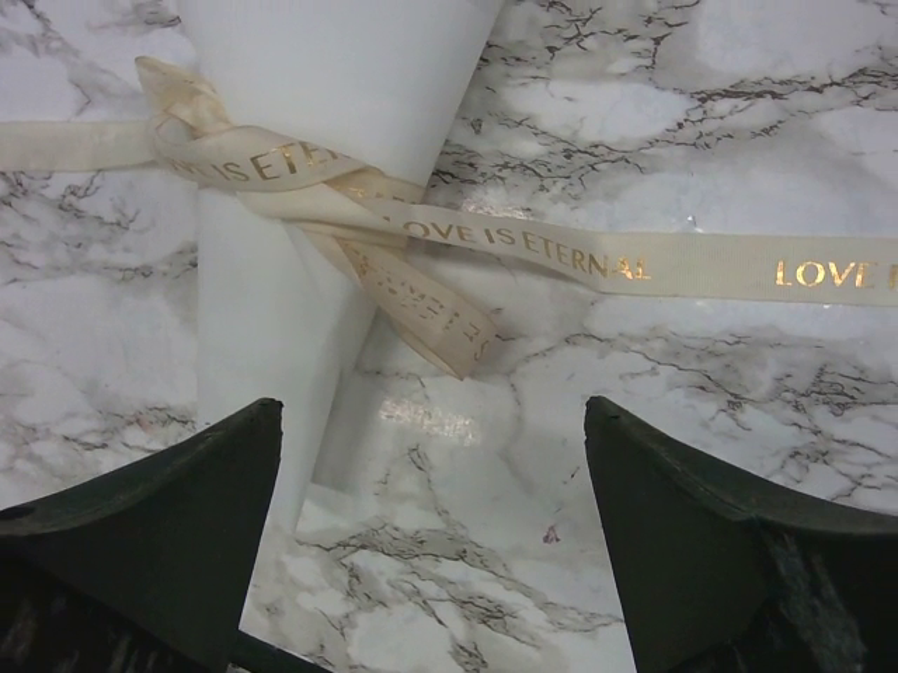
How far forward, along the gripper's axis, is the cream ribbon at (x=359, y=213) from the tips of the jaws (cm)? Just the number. 7
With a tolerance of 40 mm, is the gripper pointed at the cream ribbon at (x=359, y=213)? yes
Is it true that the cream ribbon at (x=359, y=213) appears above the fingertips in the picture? yes
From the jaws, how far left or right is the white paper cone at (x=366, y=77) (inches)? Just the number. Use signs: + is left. 1
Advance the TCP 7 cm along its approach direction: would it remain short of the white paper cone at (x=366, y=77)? yes
